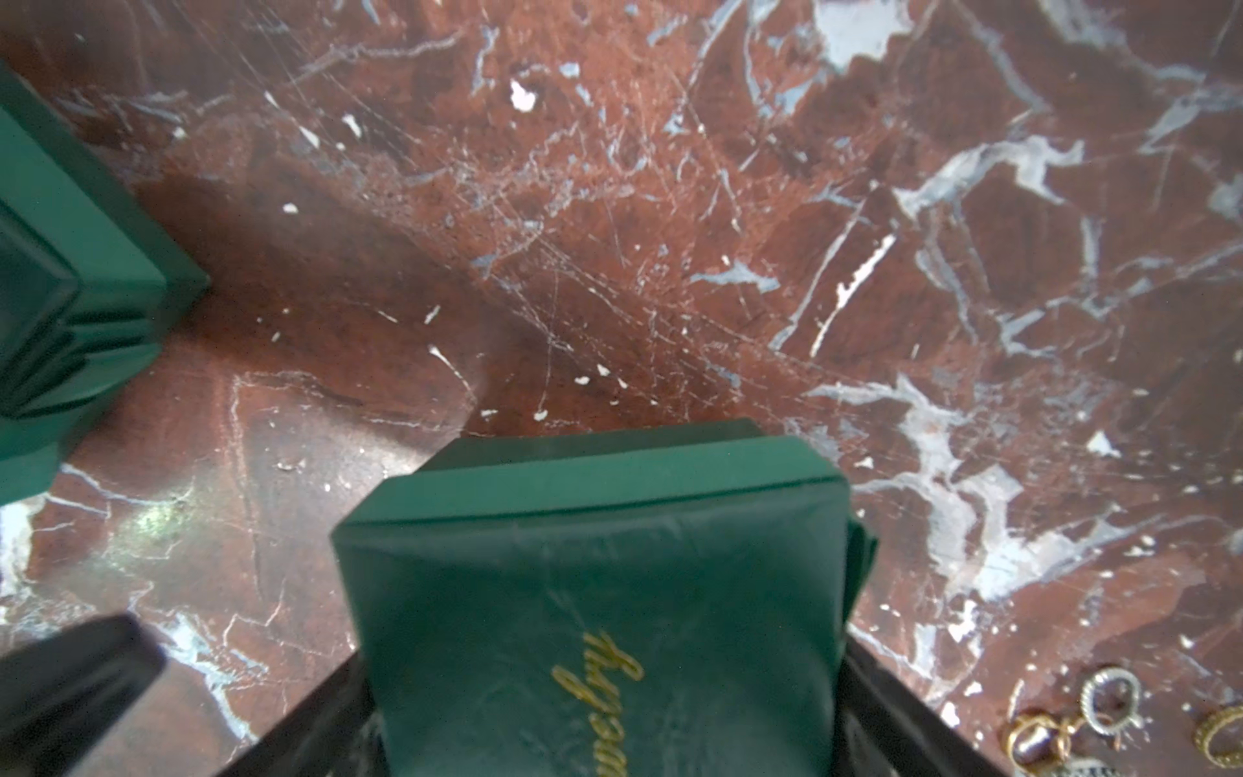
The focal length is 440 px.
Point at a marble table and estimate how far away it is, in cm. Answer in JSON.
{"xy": [672, 236], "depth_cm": 11.0}
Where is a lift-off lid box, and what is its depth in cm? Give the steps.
Position in the image: (591, 579)
Edges: (347, 598), (855, 598)
Apparent size = 855 - 347 = 508 px
True size ~ 8.6 cm
Distance from the camera = focal length * true size / apparent size = 440 * 8.6 / 508 = 7.4 cm
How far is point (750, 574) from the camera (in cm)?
7.1
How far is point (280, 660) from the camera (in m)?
0.14
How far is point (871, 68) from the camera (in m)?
0.10
